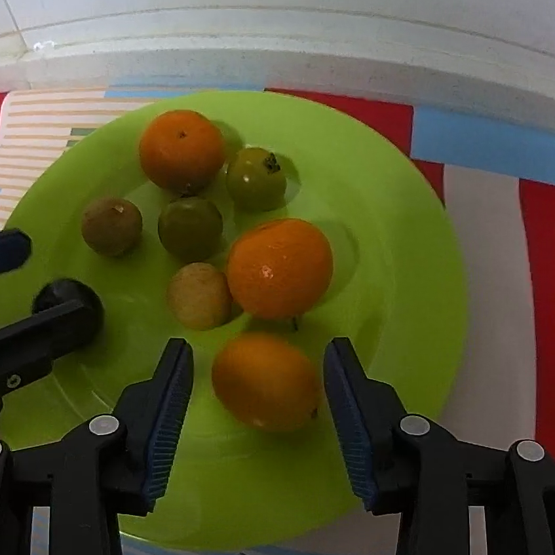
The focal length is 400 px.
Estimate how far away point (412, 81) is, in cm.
19.6
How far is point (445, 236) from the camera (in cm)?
15.7
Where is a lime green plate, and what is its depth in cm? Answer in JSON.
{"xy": [243, 486], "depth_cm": 12.0}
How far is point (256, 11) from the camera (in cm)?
19.8
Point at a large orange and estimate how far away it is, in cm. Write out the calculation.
Location: (181, 145)
Edges: (158, 185), (204, 116)
Size in the image = sqrt((204 - 158)**2 + (185 - 116)**2) = 83 px
Real size ~ 3.8 cm
Distance from the camera = focal length * real size / size in the image = 400 * 3.8 / 83 = 18.3 cm
